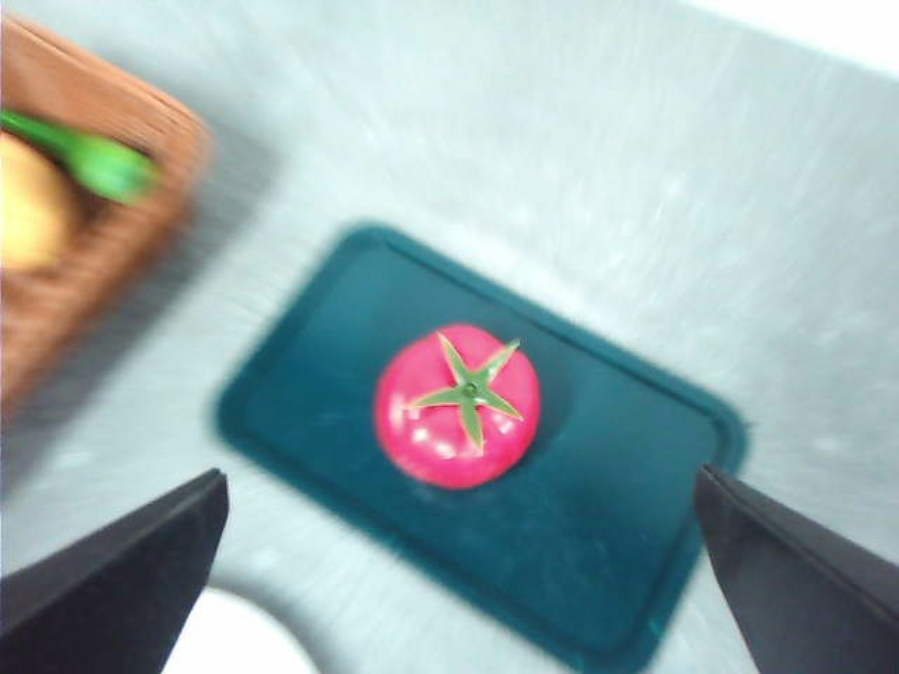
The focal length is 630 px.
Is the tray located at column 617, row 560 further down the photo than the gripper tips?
Yes.

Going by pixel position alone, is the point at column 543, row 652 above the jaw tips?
No.

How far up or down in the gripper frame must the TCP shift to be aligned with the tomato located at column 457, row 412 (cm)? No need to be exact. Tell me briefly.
Move the gripper 7 cm down.

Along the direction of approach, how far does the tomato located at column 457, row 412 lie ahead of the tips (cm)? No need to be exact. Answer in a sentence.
To be level with the tomato located at column 457, row 412, the gripper must still advance 16 cm.

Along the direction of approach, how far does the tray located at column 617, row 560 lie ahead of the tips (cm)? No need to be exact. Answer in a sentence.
To be level with the tray located at column 617, row 560, the gripper must still advance 16 cm.

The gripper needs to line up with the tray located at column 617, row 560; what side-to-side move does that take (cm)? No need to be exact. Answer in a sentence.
The left/right gap between the gripper fingers and the tray located at column 617, row 560 measures 8 cm to the right.

